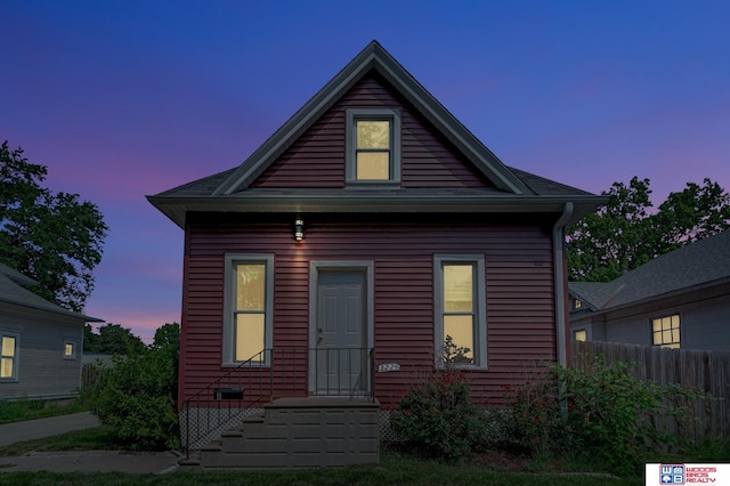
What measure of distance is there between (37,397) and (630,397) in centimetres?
1735

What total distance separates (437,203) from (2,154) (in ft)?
88.7

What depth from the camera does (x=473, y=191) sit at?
10.1 m

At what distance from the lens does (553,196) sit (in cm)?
941

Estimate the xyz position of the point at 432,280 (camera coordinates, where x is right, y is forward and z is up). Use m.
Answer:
(1.10, 9.80, -0.60)

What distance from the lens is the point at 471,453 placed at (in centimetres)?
835

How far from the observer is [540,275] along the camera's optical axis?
386 inches

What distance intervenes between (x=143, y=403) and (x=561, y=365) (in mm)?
6578

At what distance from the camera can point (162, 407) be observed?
9414 millimetres

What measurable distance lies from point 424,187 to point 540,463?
4633 millimetres

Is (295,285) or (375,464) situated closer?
(375,464)

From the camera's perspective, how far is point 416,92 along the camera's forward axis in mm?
10414

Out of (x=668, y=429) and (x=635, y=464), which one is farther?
(x=668, y=429)

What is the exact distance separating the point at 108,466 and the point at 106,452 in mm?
1129

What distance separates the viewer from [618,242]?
3816 centimetres

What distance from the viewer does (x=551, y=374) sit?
30.8ft

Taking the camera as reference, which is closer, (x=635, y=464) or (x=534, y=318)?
(x=635, y=464)

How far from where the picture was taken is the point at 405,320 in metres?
9.71

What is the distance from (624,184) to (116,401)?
37371 mm

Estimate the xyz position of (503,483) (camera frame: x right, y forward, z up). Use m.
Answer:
(1.61, 7.04, -2.79)

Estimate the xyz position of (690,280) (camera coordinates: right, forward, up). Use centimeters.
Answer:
(783, 1453, -89)
